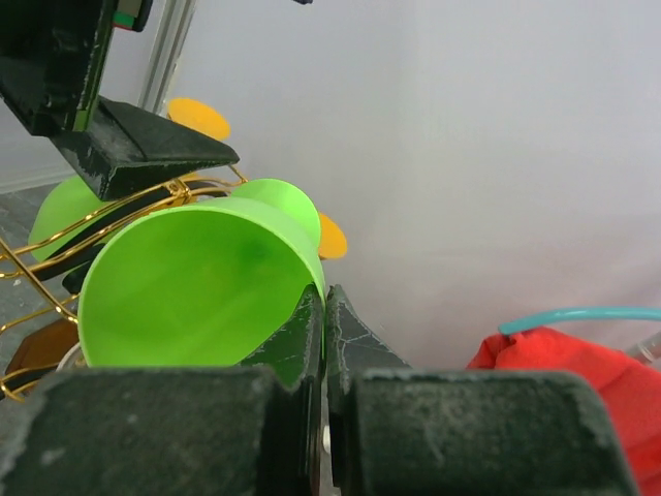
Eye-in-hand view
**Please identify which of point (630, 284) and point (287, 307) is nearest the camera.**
point (287, 307)

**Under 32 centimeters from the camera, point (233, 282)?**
Yes

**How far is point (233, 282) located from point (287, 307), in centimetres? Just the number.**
2.7

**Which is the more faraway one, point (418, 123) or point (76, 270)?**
point (418, 123)

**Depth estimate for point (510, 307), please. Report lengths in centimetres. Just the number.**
55.2

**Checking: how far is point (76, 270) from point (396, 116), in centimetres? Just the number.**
42.0

